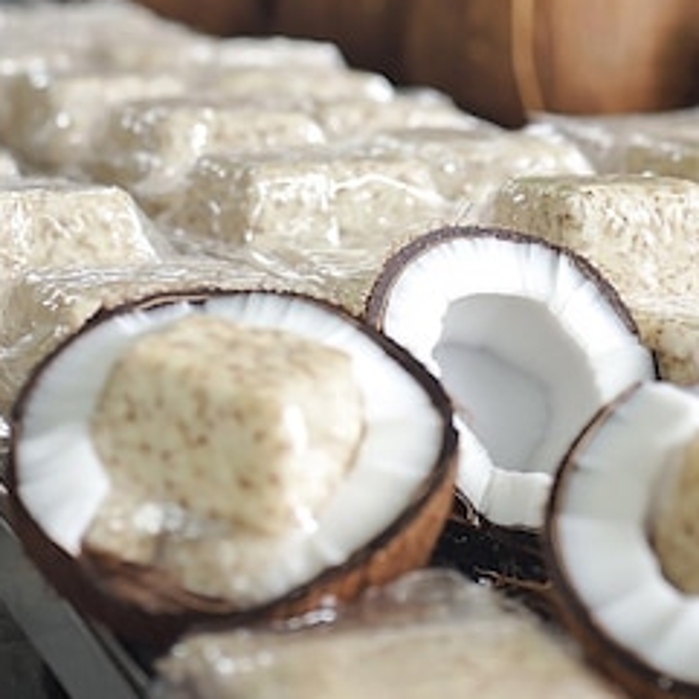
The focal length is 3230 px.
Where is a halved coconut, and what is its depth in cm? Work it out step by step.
Pixel: (224, 459)
Edge pixels: (10, 482), (451, 442)
Span in the image = √((451 − 10)² + (482 − 442)²) = 443 px
Physical span ≈ 9.8 cm
Distance from the camera = focal length × physical span ÷ span in the image = 3230 × 9.8 ÷ 443 = 71.5 cm
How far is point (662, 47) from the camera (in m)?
1.397
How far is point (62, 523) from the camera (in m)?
0.712
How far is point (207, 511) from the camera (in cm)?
71.3
